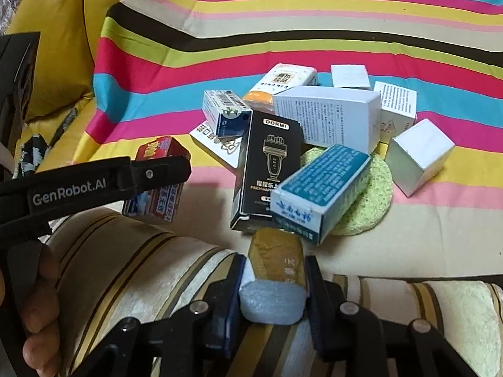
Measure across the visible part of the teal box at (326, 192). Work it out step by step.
Actual span ≈ 3.6 cm
Endpoints: (298, 170), (347, 209)
Span in the image = √((347 - 298)² + (209 - 170)²) = 63 px
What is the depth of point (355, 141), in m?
0.164
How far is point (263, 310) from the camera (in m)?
0.092
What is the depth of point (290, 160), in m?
0.163
